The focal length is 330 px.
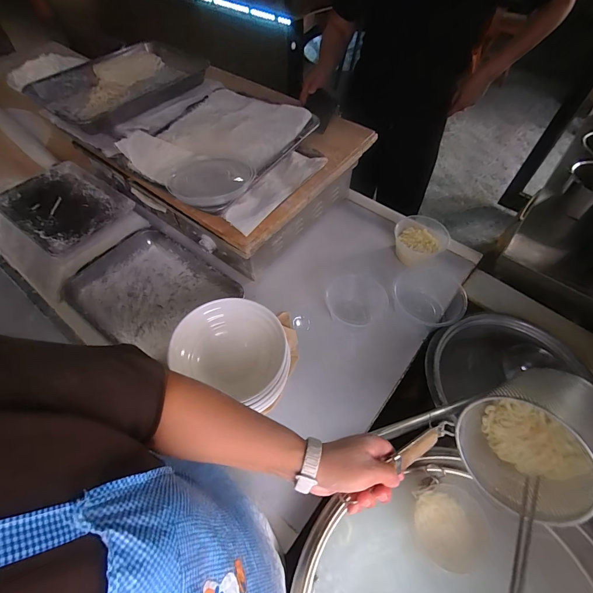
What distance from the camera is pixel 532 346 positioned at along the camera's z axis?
2.600ft

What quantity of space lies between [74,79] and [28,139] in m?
0.534

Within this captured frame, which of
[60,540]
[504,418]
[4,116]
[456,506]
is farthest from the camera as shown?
[4,116]

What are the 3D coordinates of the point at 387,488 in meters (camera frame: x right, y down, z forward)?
(0.105, 0.221, 0.378)

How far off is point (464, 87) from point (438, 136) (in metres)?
0.344

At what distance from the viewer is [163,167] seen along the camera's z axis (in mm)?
696

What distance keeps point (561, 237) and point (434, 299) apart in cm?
52.8

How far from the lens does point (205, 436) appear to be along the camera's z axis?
1.221 ft

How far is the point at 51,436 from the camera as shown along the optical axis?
21.1 cm

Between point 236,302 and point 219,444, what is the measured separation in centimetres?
32.3

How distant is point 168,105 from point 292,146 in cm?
37.1

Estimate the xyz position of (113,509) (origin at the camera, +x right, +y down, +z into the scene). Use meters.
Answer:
(-0.124, 0.145, 0.222)

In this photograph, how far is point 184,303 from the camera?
0.859 meters

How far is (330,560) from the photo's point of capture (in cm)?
68.9

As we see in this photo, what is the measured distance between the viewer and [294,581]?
51.5 centimetres

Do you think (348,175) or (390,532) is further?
(348,175)

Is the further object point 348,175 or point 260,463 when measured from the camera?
point 348,175

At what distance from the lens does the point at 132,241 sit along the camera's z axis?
0.935m

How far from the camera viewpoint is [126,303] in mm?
868

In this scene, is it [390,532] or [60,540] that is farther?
[390,532]

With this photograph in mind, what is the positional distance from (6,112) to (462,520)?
2063mm

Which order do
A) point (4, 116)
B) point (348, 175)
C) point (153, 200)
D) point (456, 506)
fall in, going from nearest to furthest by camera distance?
point (456, 506) < point (153, 200) < point (348, 175) < point (4, 116)

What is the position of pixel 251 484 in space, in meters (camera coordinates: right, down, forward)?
(-0.085, 0.353, 0.616)
